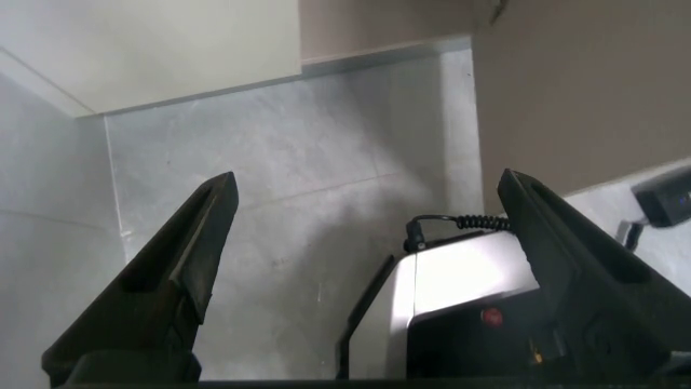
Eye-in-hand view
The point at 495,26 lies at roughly 70.0 cm from the camera.
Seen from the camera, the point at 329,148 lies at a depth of 79.5 cm.
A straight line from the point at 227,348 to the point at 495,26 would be 83.5 cm long.
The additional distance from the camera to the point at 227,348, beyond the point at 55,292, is 19.0 cm.
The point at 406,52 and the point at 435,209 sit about 34.8 cm from each other.
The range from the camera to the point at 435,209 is 79.4 cm.
